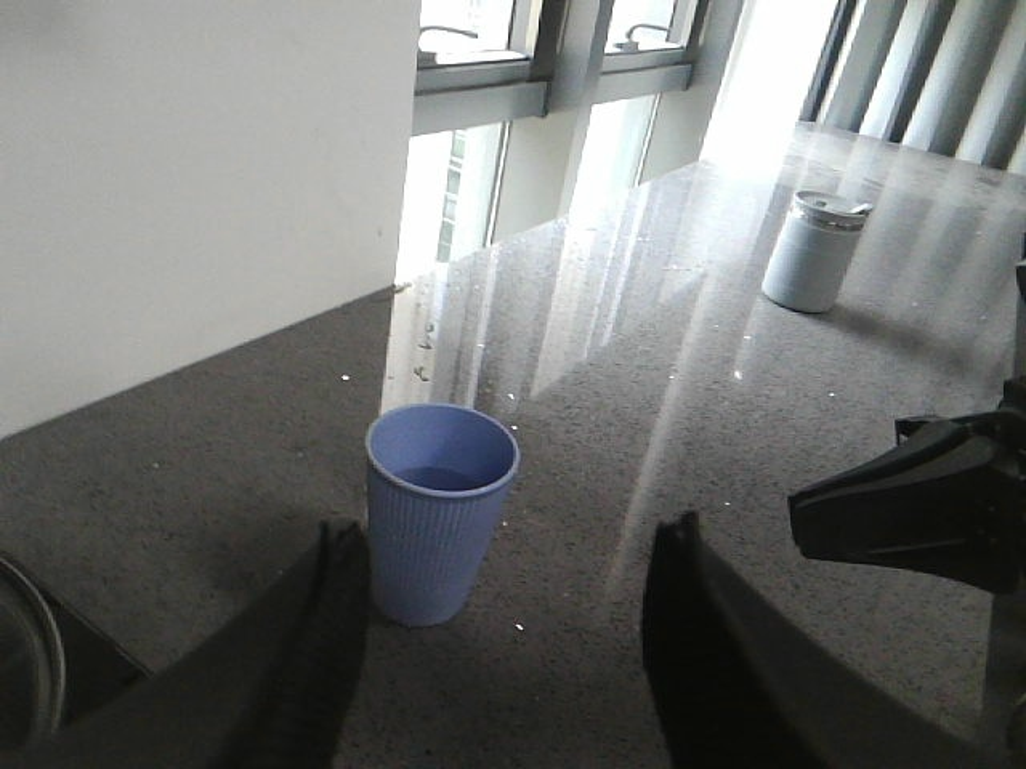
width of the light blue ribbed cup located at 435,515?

2.8 in

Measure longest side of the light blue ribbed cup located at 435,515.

4.8 in

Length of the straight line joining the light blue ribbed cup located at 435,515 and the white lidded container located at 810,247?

27.4 in

